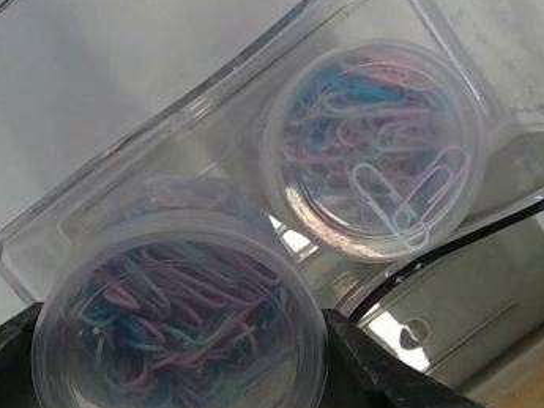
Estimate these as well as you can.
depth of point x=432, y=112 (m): 0.174
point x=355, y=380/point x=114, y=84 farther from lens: point x=114, y=84
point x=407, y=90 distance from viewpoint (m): 0.173
